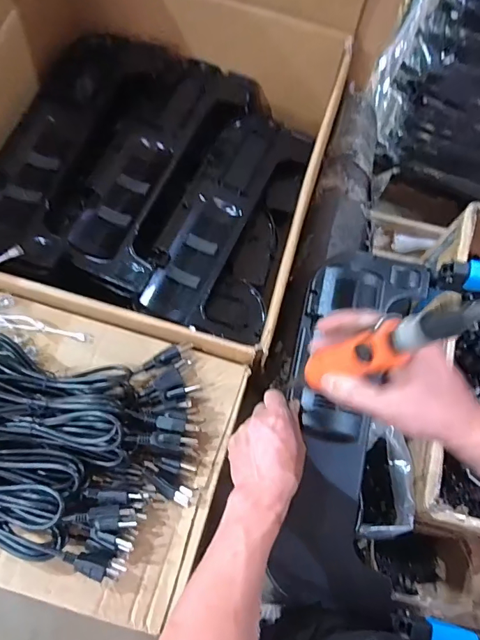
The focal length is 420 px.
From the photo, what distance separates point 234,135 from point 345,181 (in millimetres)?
231

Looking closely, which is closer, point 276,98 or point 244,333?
point 244,333

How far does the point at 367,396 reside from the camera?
0.368 m

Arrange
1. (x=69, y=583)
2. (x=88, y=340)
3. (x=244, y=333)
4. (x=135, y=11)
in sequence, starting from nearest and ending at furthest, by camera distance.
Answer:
(x=69, y=583) → (x=88, y=340) → (x=244, y=333) → (x=135, y=11)

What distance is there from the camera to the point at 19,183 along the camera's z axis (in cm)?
70.6

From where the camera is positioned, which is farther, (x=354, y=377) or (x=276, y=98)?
(x=276, y=98)

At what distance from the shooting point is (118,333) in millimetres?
578

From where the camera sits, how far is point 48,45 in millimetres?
810

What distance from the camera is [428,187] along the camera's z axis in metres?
1.726

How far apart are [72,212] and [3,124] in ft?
0.675

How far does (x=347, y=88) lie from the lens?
82.2 centimetres

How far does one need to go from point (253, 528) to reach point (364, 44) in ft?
2.553

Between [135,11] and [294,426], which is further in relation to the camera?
[135,11]

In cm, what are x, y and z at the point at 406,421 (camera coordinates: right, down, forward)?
(14.3, 9.0, 35.5)

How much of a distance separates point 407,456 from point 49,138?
29.93 inches

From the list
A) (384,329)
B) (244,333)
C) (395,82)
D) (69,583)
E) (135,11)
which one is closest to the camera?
(384,329)

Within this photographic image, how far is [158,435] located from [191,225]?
410 millimetres

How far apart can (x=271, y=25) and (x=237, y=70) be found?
10.6 cm

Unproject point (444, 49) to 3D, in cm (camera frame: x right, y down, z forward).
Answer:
(54.9, -70.6, 126.1)

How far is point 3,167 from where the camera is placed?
705 mm

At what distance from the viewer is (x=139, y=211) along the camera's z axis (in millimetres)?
733

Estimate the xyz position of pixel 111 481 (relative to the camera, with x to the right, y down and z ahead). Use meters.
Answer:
(-0.164, 0.209, 0.510)

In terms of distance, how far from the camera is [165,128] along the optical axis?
0.822m
